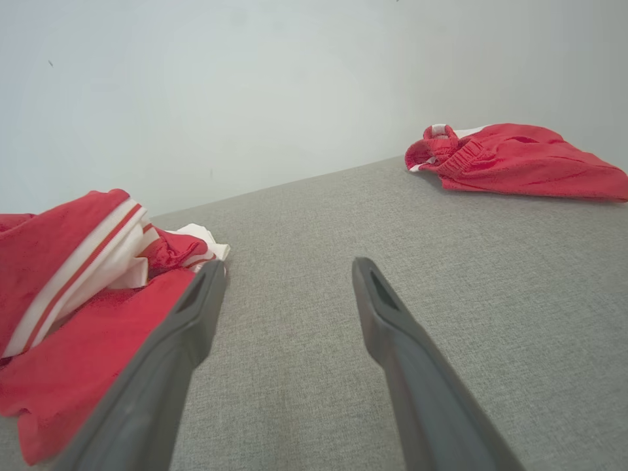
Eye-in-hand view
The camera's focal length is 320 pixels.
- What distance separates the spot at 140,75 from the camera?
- 54.3 centimeters.
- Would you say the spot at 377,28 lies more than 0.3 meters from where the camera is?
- yes
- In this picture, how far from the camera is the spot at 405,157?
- About 40.9 centimeters.
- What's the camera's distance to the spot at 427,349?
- The camera is 7.4 centimeters from the spot at 427,349.
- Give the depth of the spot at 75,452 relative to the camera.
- It's about 5.0 centimeters away.
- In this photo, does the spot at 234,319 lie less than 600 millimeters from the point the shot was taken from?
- yes
